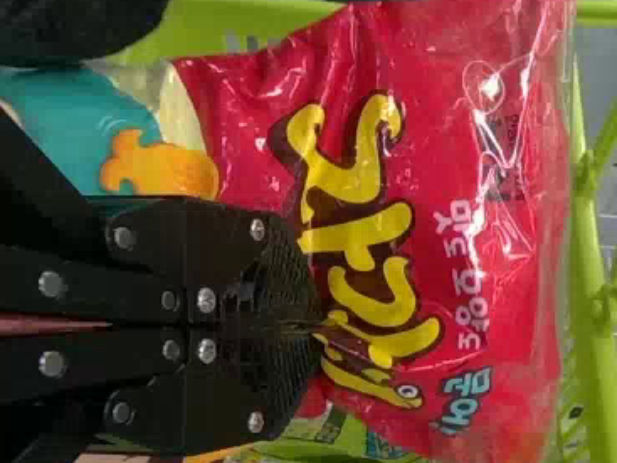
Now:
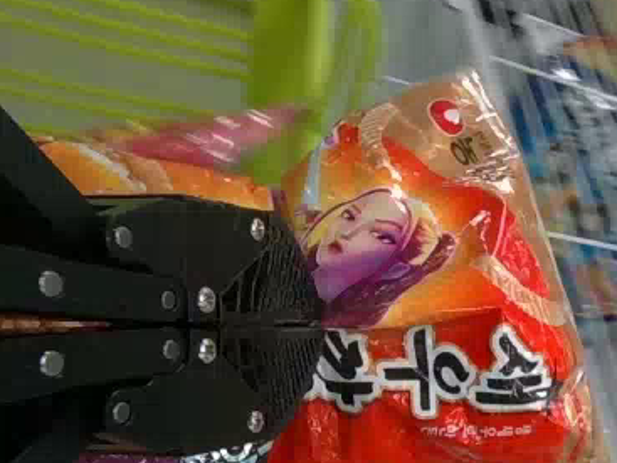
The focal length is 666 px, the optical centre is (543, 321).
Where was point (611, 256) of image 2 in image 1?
out of view
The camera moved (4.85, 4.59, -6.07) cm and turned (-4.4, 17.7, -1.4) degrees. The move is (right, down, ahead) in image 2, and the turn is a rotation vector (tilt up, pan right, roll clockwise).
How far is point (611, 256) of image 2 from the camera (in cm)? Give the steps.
Same point in image 1: out of view, so can't triangulate
Depth by eye: about 54.7 cm
